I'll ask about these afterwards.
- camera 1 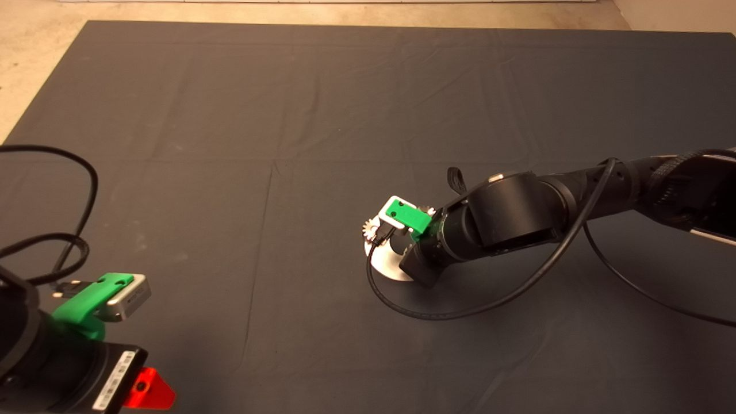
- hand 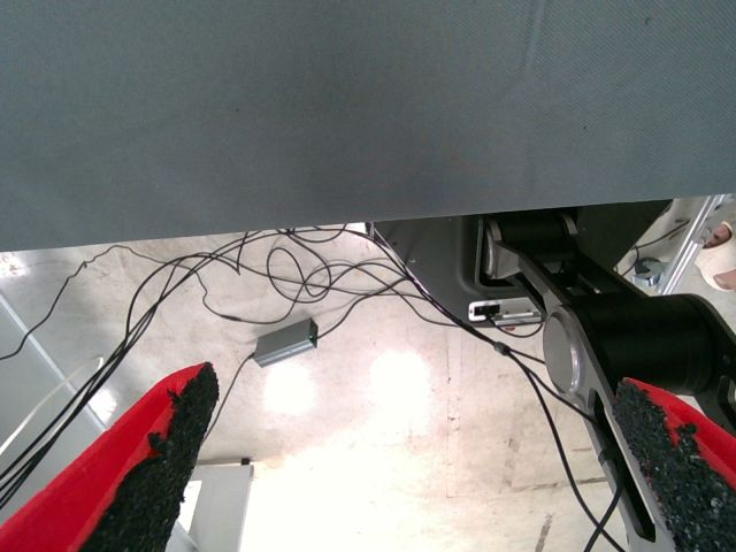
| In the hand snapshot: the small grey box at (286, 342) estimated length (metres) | 0.2 |
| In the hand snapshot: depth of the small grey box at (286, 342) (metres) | 1.4 |
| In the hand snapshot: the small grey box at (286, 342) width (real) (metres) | 0.1 |
